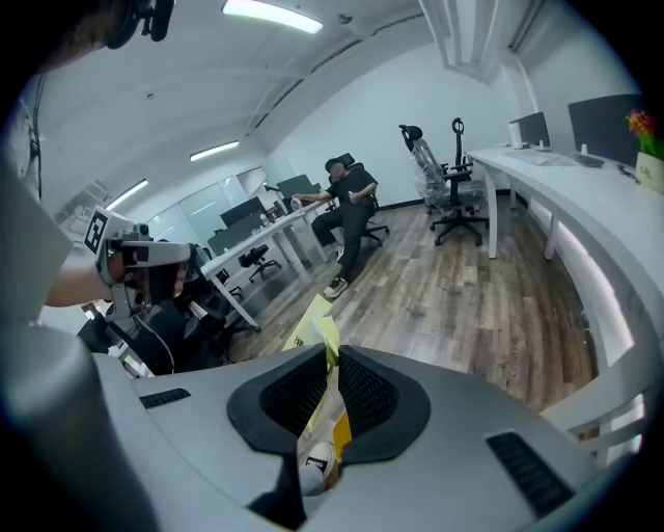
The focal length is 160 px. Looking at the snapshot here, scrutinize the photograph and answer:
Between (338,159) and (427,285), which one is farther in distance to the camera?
(338,159)

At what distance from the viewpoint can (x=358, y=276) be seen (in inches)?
59.77

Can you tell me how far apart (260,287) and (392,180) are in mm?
2949

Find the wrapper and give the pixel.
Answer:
(312, 324)

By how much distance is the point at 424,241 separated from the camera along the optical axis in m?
1.522

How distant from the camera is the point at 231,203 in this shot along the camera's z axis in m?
3.516

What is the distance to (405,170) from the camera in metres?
2.329

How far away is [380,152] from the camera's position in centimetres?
235.8

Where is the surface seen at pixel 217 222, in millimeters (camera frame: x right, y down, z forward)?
(-2840, -1122, 3301)

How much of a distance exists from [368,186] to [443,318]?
1520 mm

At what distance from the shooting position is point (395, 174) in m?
2.457

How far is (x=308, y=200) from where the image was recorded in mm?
1832

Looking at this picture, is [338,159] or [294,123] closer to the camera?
[338,159]

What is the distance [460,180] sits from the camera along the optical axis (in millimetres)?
1159

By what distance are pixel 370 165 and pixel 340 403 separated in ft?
10.971

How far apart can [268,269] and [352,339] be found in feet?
8.010

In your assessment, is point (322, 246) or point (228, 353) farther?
point (322, 246)

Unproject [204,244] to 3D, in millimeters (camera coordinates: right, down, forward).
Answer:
(-3039, -564, 3131)
